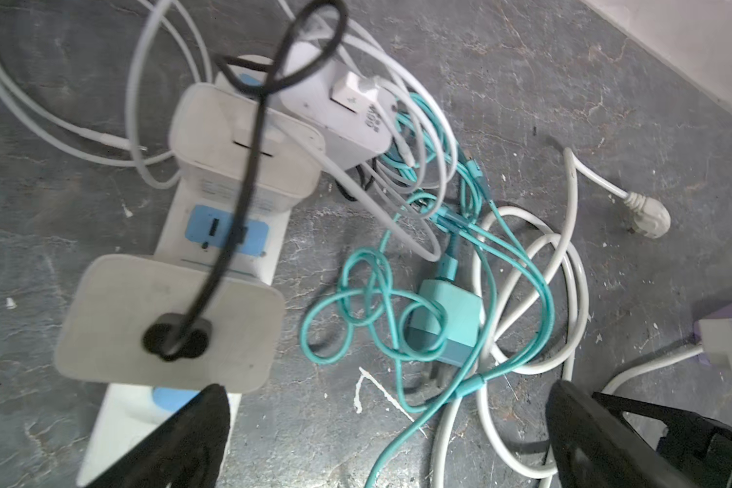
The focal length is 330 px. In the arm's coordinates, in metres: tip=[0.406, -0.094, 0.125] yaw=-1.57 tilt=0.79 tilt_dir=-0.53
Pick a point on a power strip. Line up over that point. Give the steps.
Power strip: at (198, 230)
Going straight down, the gripper lands at: (301, 347)
Offset right in the image: about -0.055 m
Offset up in the image: about 0.056 m
Image right, in the arm's axes = (cos(yaw), sin(yaw)) = (cos(-1.57), sin(-1.57)) = (0.001, -1.000)
Image up, in the arm's axes = (-sin(yaw), cos(yaw)) = (1.000, 0.001)
Move = offset right * image right + offset up * image up = -0.055 * (0.001, -1.000) + 0.056 * (1.000, 0.001) = (0.056, 0.055) m
Goal = tip + move = (0.406, -0.094) + (0.056, 0.055) = (0.462, -0.039) m
Length of the move = sqrt(0.056^2 + 0.055^2) = 0.078 m
Lined up before moving (within 0.02 m)? 0.078 >= 0.02, so no
